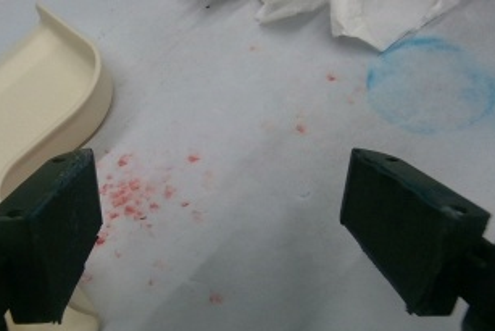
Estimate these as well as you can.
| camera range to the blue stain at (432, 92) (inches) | 5.4 |
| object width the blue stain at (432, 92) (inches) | 1.8 |
